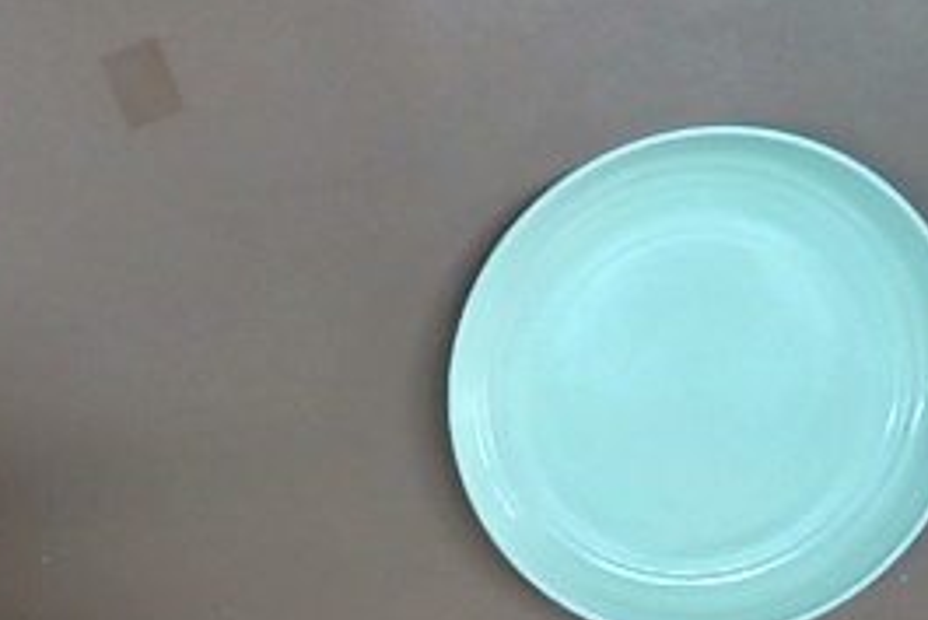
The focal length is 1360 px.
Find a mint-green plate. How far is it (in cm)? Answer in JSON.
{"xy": [709, 362], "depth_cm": 52.8}
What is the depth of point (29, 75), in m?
0.522
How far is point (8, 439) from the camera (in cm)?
55.2
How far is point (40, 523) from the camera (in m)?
0.558
